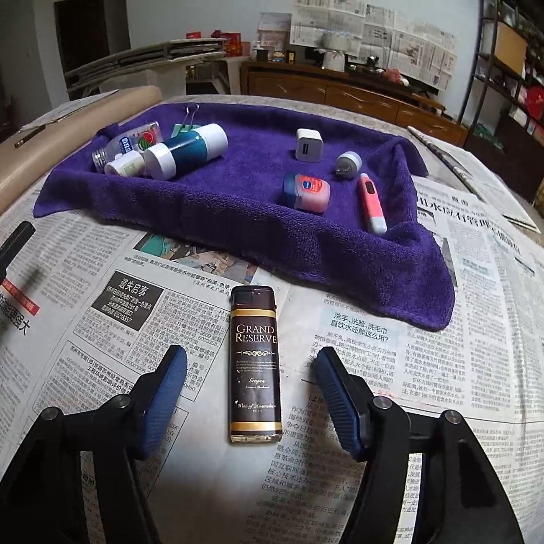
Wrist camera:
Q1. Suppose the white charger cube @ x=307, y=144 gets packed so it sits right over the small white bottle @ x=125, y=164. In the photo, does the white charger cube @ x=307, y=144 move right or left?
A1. Left.

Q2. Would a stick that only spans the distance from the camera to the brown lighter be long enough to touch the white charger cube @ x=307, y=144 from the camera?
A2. No.

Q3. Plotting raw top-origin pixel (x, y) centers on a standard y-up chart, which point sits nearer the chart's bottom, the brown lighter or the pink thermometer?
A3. The pink thermometer.

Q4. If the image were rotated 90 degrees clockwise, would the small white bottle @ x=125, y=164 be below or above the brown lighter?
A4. Above.

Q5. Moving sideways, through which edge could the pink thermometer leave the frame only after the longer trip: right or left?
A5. Left.

